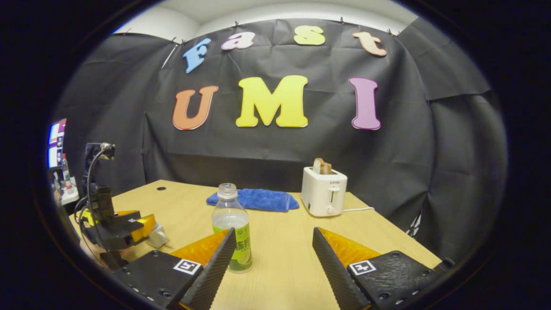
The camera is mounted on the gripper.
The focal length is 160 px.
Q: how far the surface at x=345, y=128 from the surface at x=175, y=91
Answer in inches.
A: 45.0 inches
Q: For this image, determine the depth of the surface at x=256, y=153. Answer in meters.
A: 0.758 meters
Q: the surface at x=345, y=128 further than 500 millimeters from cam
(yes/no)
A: yes
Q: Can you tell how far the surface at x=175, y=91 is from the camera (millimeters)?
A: 845 millimeters
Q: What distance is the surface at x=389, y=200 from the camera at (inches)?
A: 24.3 inches
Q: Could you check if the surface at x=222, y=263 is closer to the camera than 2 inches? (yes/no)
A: no
